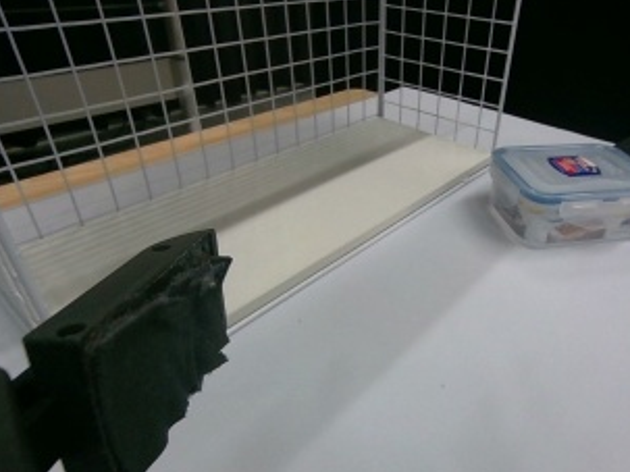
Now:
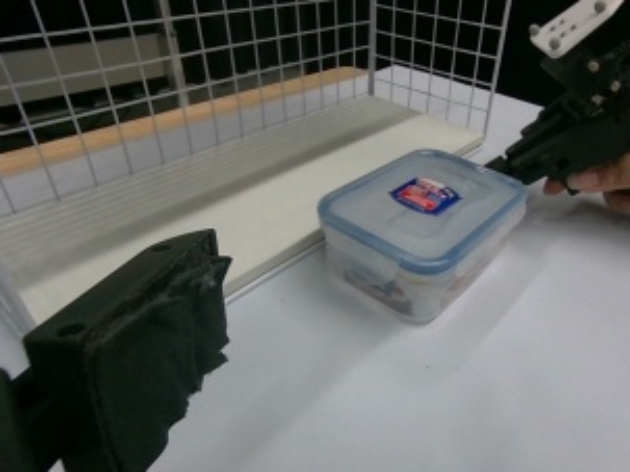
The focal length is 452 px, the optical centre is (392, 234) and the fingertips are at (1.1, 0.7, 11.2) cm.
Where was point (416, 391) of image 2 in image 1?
[434, 407]
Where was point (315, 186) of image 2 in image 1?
[328, 208]
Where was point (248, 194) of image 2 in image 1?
[264, 216]
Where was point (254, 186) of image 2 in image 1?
[269, 208]
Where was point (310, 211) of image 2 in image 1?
[325, 232]
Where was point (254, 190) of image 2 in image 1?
[269, 212]
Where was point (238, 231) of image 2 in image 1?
[254, 253]
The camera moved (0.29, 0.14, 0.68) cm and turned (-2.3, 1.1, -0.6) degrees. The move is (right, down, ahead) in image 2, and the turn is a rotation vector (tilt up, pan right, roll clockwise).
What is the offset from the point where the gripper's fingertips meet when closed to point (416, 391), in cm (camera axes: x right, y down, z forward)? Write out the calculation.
Match in image 1: (434, 407)
Lens distortion: small
With the camera's turn undone = (434, 407) rotated by (2.3, -1.1, 0.6) degrees = (423, 387)
Parallax in x = 423 - 416 = 7 px, too small to triangulate
Estimated depth ≈ 22.3 cm
Right of the camera = (x - centre x) · depth / focal length = (416 - 392) · 22.3 / 452 = 1.2 cm
Down from the camera = (y - centre y) · depth / focal length = (391 - 234) · 22.3 / 452 = 7.7 cm
Offset = (right, down, depth) - fingertips = (1.2, 7.7, 22.3) - (1.1, 0.7, 11.2) = (0.1, 7.0, 11.1) cm
Would the fingertips close on that exact spot? no
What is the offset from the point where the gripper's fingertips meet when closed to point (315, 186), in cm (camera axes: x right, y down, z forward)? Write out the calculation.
Match in image 1: (328, 208)
Lens distortion: small
With the camera's turn undone = (328, 208) rotated by (2.3, -1.1, 0.6) degrees = (319, 189)
Parallax in x = 319 - 315 = 4 px, too small to triangulate
Estimated depth ≈ 35.3 cm
Right of the camera = (x - centre x) · depth / focal length = (315 - 392) · 35.3 / 452 = -6.0 cm
Down from the camera = (y - centre y) · depth / focal length = (186 - 234) · 35.3 / 452 = -3.7 cm
Offset = (right, down, depth) - fingertips = (-6.0, -3.7, 35.3) - (1.1, 0.7, 11.2) = (-7.1, -4.4, 24.1) cm
Would the fingertips close on that exact spot? no
